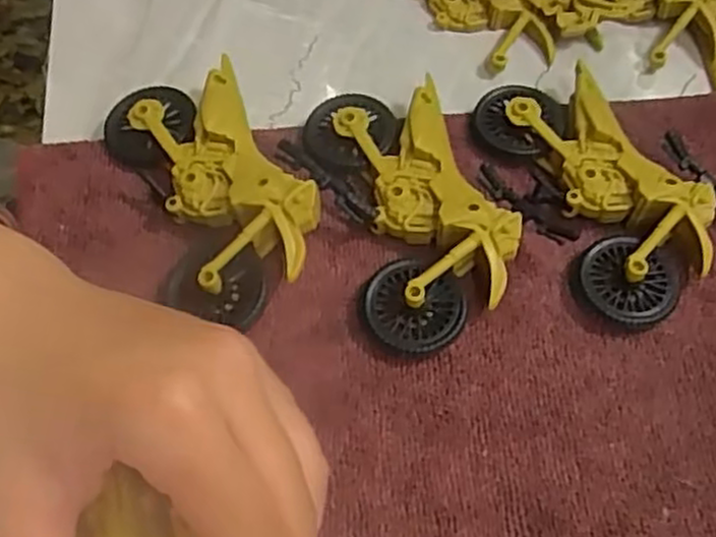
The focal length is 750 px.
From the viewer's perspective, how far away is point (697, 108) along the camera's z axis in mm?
330

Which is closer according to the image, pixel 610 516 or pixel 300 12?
pixel 610 516

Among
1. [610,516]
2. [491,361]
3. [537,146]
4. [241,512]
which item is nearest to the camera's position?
[241,512]

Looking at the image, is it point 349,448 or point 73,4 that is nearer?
point 349,448

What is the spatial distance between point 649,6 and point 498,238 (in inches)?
6.59

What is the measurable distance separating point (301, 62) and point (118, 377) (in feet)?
0.691

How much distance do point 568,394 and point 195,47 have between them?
0.225m

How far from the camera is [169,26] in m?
0.353

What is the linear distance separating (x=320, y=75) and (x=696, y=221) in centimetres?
17.3

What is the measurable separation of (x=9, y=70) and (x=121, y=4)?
47.9cm

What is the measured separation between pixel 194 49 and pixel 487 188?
0.505 ft

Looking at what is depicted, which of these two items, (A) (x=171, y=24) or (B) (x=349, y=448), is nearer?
(B) (x=349, y=448)

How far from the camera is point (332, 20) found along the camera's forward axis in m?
0.360

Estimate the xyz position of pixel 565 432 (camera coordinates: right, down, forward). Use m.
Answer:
(0.072, 0.057, 0.258)

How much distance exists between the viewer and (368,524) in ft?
0.796

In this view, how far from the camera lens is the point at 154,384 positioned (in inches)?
6.86

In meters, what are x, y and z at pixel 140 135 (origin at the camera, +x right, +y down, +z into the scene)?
(-0.088, -0.054, 0.304)

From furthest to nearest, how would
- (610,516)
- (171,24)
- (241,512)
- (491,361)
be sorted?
(171,24) → (491,361) → (610,516) → (241,512)

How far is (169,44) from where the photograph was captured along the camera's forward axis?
1.141 feet

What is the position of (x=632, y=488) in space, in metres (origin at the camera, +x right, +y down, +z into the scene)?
(0.091, 0.073, 0.250)

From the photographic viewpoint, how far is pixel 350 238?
29.3 centimetres

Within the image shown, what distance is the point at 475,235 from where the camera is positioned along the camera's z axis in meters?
0.270

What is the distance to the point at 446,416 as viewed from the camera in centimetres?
26.0
